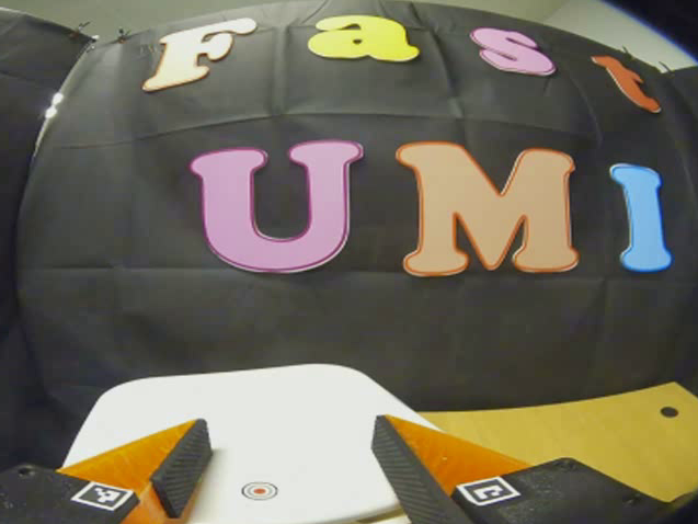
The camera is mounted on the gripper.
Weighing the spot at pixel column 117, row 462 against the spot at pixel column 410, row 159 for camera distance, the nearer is the spot at pixel column 117, row 462.
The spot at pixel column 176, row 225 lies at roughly 60.0 cm from the camera.
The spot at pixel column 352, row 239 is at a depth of 59.5 cm.
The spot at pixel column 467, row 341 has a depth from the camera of 60.0 cm.
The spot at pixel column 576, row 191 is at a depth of 53.0 cm.
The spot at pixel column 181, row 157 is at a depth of 59.7 cm.
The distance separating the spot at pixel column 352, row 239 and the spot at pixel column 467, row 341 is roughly 29.9 cm.
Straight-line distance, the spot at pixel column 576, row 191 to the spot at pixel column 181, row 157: 76.1 cm.
